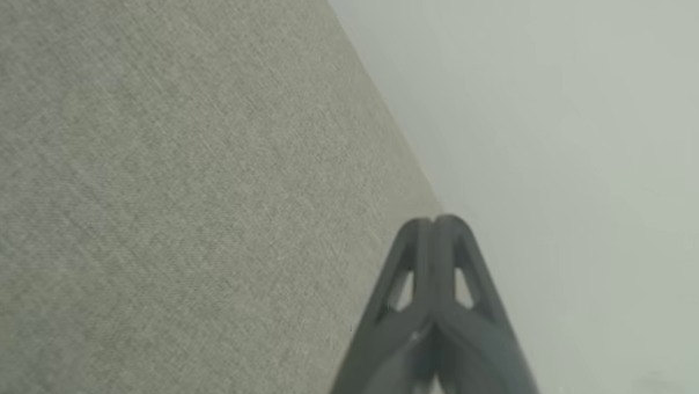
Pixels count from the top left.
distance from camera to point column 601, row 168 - 61.7 cm
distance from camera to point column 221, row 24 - 27.0 cm
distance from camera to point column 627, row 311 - 73.7 cm
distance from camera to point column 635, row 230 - 65.7 cm
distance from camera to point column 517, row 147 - 62.6 cm
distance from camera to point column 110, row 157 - 19.7 cm
